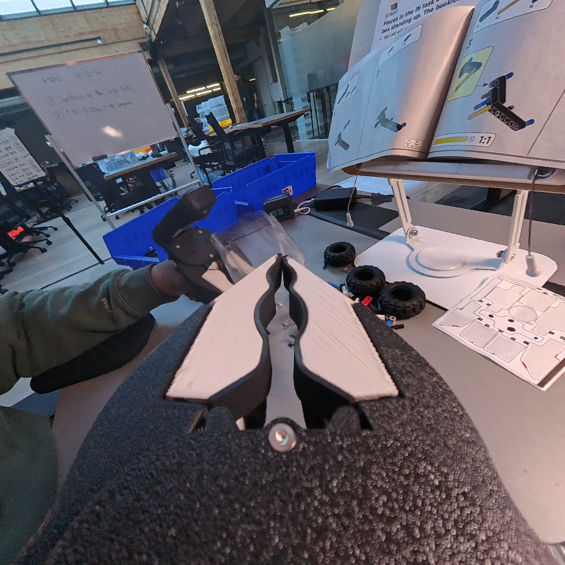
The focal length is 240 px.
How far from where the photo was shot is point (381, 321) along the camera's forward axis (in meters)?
0.088

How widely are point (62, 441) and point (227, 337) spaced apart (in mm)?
373

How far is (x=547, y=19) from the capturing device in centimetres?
17.5

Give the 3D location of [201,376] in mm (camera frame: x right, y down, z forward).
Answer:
(-23, 27, 69)

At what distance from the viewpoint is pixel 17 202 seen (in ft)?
13.441

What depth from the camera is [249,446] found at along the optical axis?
1.98 inches

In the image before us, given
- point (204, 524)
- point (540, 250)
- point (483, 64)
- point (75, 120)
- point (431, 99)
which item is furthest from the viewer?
point (75, 120)

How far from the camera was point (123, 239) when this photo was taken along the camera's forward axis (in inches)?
25.11

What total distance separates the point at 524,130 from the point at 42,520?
534 millimetres

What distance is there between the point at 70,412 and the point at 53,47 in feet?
26.412

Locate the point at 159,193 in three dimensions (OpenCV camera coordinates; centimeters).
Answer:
(-140.6, -102.4, 279.1)

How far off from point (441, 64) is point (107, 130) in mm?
2579

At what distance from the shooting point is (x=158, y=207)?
2.348ft

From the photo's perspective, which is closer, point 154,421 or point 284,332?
point 154,421

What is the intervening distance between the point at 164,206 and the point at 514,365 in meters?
0.826

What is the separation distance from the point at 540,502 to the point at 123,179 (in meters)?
3.685

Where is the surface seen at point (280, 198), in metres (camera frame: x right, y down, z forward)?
(-0.004, -0.218, 0.624)

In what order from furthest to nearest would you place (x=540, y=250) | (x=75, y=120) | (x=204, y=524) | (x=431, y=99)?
(x=75, y=120) → (x=540, y=250) → (x=431, y=99) → (x=204, y=524)

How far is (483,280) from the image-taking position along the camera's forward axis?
1.054 feet

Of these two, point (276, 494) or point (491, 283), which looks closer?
point (276, 494)

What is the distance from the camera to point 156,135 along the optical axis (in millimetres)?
2187

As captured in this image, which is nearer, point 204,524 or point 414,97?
point 204,524

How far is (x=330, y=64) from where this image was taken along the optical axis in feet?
14.440
